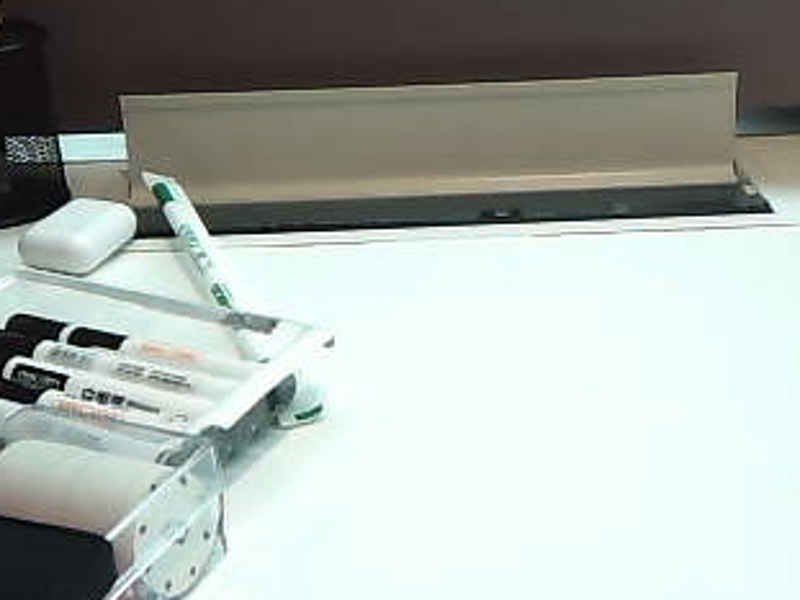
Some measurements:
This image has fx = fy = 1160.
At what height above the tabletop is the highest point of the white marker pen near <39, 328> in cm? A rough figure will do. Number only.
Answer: 3
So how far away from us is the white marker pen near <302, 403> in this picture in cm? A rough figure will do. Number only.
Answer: 45
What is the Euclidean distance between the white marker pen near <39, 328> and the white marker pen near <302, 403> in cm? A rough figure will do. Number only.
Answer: 12
